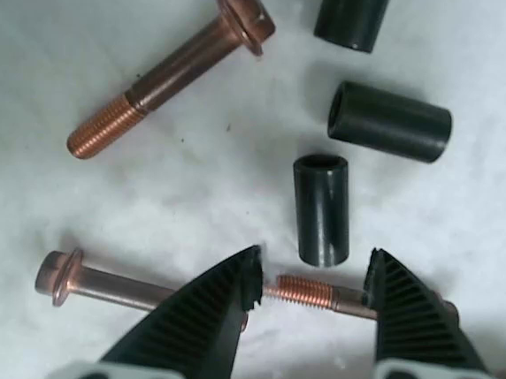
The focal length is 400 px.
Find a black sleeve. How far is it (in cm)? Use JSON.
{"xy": [321, 209], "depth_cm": 12.7}
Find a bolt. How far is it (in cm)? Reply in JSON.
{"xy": [299, 291], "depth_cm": 14.7}
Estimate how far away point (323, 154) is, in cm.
13.8
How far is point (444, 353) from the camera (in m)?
0.085
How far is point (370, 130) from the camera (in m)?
0.119
